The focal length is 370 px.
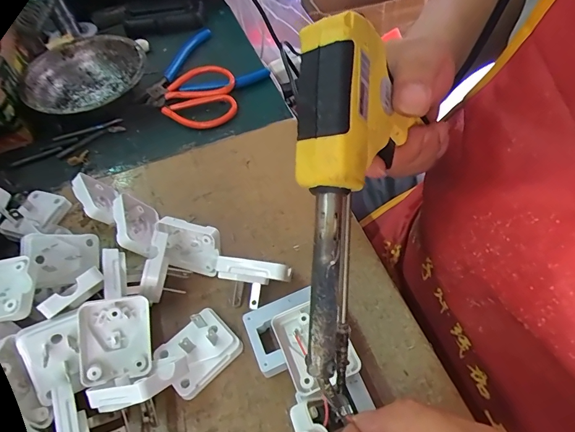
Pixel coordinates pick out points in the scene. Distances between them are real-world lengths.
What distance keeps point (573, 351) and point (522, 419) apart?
81mm

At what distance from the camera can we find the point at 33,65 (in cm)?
39.7

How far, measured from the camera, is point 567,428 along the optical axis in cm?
20.0

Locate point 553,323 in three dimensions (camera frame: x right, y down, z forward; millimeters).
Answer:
(124, 50, 172)

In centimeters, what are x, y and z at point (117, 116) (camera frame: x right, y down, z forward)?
(-18.1, -10.5, 39.1)

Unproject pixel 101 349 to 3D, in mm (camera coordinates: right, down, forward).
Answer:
(-113, 81, 223)

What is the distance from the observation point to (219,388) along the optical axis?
23.2 centimetres

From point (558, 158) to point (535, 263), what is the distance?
70mm

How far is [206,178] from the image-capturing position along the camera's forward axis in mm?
335

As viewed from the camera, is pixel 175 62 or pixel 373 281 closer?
pixel 373 281

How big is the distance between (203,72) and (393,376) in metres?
0.351

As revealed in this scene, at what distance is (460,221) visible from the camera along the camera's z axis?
22.2 cm

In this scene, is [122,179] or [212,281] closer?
[212,281]

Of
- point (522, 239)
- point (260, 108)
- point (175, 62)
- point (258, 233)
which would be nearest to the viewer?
point (522, 239)

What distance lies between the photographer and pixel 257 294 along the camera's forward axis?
9.87 inches

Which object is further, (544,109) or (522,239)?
(544,109)

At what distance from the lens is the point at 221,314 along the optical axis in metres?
0.261

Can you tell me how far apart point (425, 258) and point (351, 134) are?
16.5cm

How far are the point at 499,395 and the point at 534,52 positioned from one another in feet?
0.702

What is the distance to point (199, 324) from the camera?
241mm

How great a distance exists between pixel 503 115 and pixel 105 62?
42.1 centimetres

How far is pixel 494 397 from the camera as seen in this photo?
0.239 m

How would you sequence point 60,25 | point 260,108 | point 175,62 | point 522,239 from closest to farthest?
point 522,239, point 260,108, point 175,62, point 60,25
